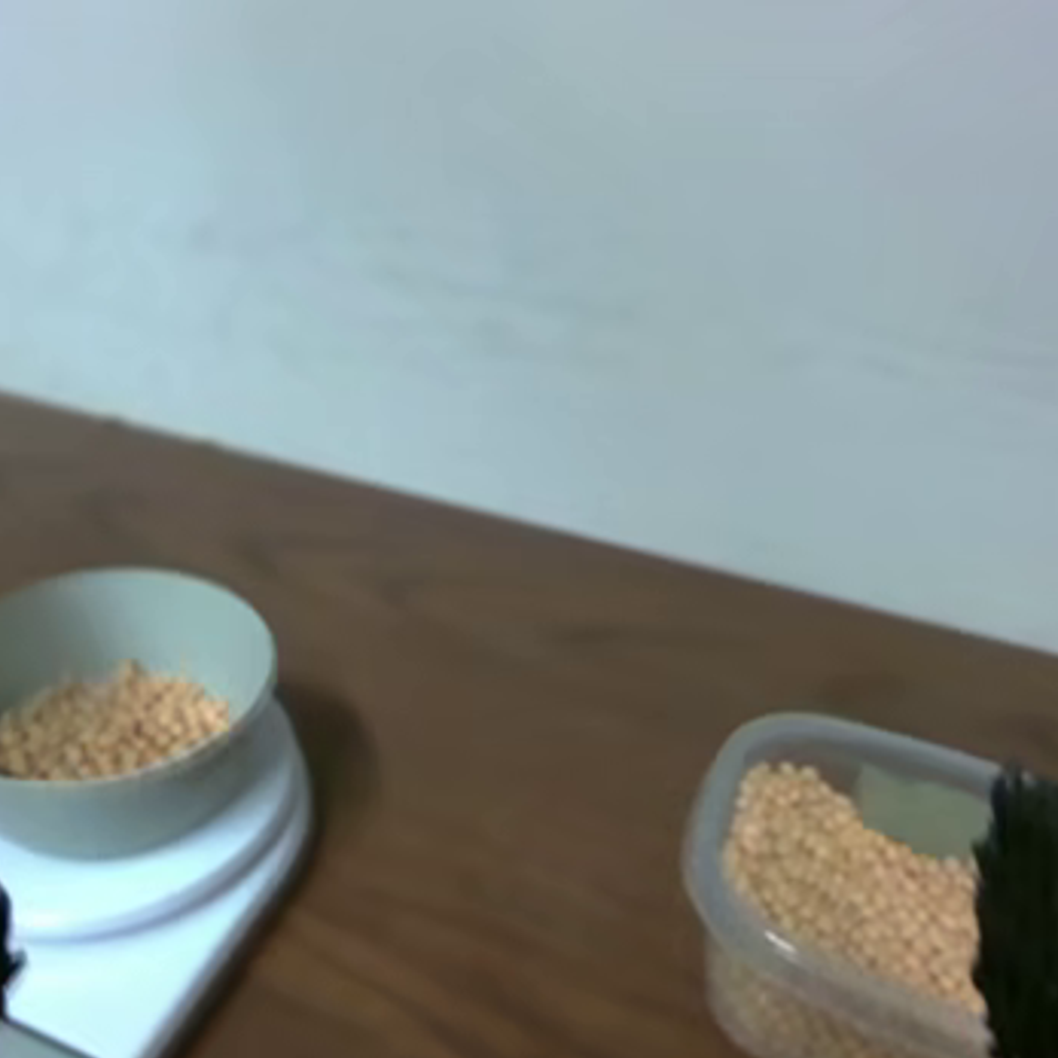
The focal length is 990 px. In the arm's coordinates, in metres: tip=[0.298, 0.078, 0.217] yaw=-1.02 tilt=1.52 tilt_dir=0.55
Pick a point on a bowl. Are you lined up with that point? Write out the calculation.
Bowl: pixel (89, 620)
Spot straight below the gripper: below the picture
Error right in the picture ≈ -0.138 m
Error up in the picture ≈ 0.259 m
Picture right, in the arm's axes = (cos(yaw), sin(yaw)) = (cos(-1.02), sin(-1.02)) = (0.523, -0.852)
Picture up, in the arm's axes = (-sin(yaw), cos(yaw)) = (0.852, 0.523)
Move = error right · picture right + error up · picture up = -0.138 · (0.523, -0.852) + 0.259 · (0.852, 0.523) = (0.148, 0.253) m
Target = tip + move = (0.298, 0.078) + (0.148, 0.253) = (0.446, 0.331) m
Length of the move = √(0.148² + 0.253²) = 0.293 m
Lined up (within 0.02 m)? 0.293 ≥ 0.02, so no
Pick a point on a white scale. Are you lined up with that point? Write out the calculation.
White scale: pixel (129, 925)
Spot straight below the gripper: below the picture
Error right in the picture ≈ -0.094 m
Error up in the picture ≈ 0.152 m
Picture right, in the arm's axes = (cos(yaw), sin(yaw)) = (cos(-1.02), sin(-1.02)) = (0.523, -0.852)
Picture up, in the arm's axes = (-sin(yaw), cos(yaw)) = (0.852, 0.523)
Move = error right · picture right + error up · picture up = -0.094 · (0.523, -0.852) + 0.152 · (0.852, 0.523) = (0.080, 0.160) m
Target = tip + move = (0.298, 0.078) + (0.080, 0.160) = (0.378, 0.238) m
Length of the move = √(0.080² + 0.160²) = 0.179 m
Lined up (within 0.02 m)? 0.179 ≥ 0.02, so no
